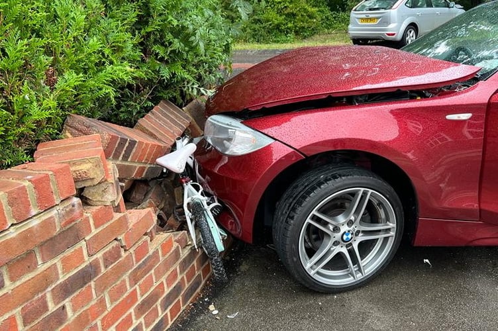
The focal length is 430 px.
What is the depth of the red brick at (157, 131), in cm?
282.6
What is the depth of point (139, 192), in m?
2.688
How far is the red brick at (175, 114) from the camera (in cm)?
318.9
